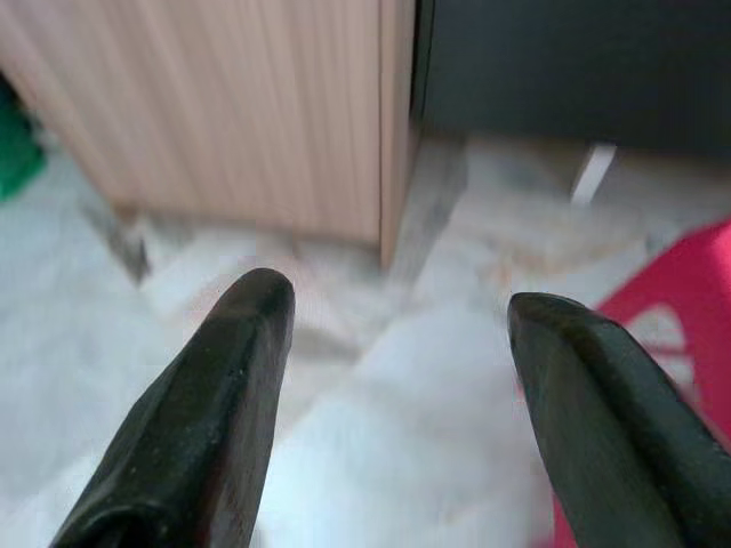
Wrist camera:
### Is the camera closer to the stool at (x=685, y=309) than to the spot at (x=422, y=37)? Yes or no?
Yes

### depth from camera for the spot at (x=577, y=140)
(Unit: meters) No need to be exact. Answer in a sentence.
The spot at (x=577, y=140) appears at a camera distance of 0.78 meters.

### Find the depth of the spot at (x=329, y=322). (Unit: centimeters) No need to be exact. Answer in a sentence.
The spot at (x=329, y=322) appears at a camera distance of 86 centimeters.

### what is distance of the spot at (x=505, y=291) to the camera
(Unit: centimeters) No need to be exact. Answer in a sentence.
The estimated depth of the spot at (x=505, y=291) from the camera is 89 centimeters.

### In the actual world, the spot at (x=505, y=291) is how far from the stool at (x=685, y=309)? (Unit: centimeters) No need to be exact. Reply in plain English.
Straight-line distance, the spot at (x=505, y=291) to the stool at (x=685, y=309): 49 centimeters.

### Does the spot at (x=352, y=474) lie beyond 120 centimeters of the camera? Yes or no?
No

